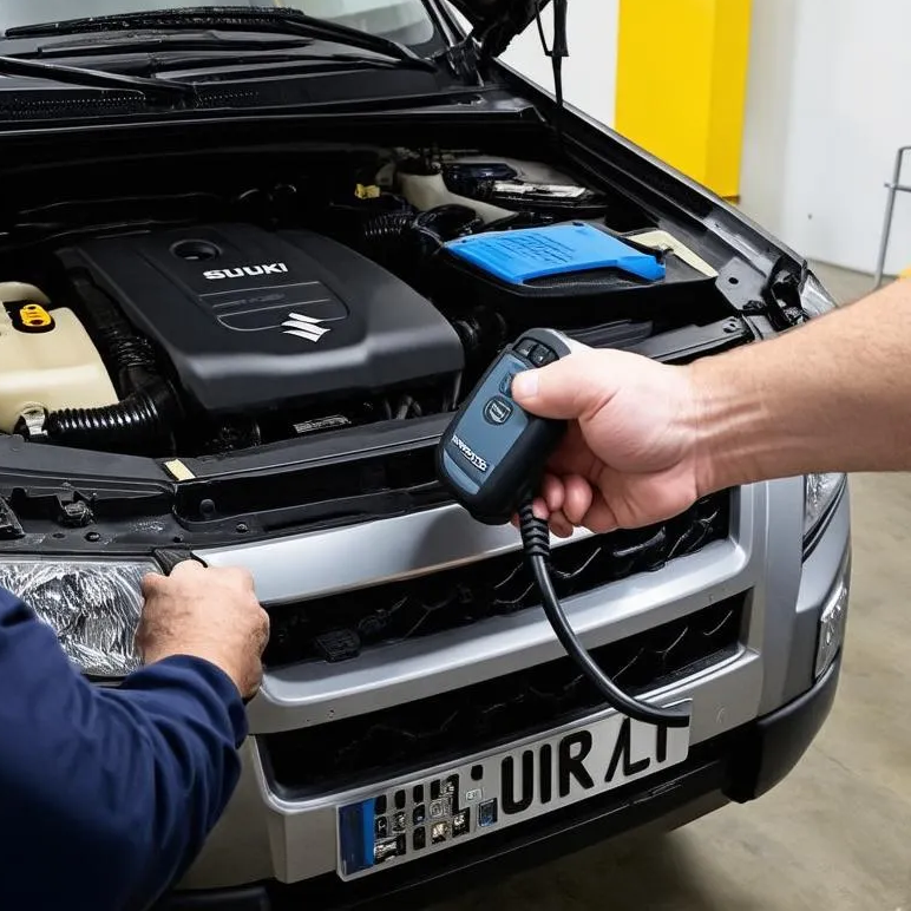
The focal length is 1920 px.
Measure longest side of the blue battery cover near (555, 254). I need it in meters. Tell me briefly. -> Best guess, 0.32 m.
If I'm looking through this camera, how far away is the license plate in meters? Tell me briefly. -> Depth: 2.44 m.
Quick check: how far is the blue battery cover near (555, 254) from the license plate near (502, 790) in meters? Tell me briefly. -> approx 0.83 m
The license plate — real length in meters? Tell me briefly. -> It comes to about 0.47 m.
